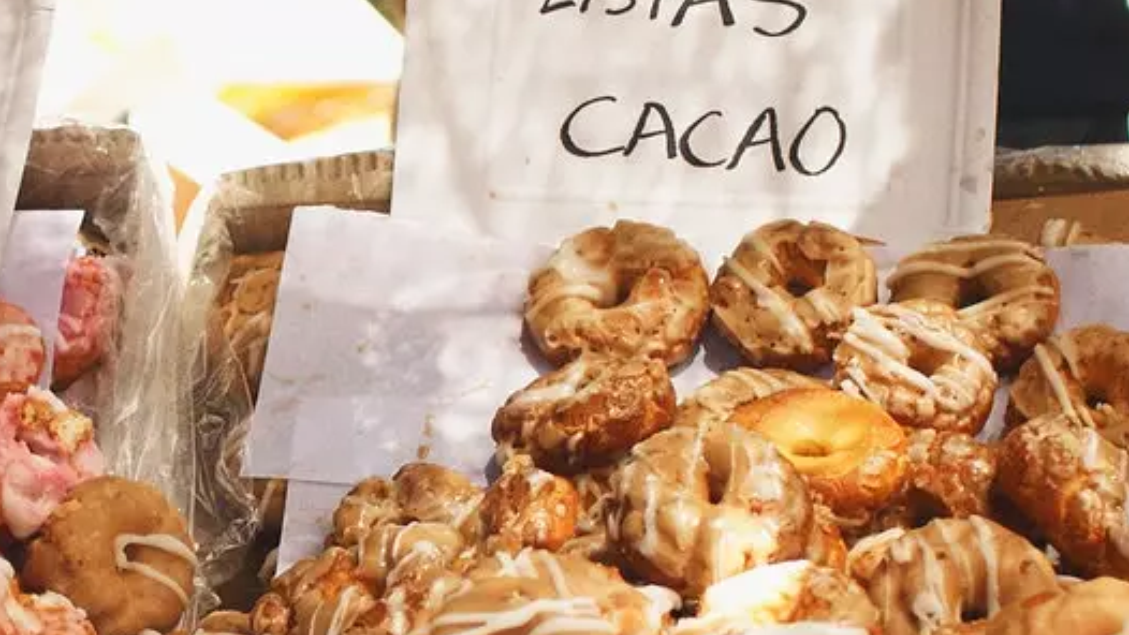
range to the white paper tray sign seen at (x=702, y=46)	116 centimetres
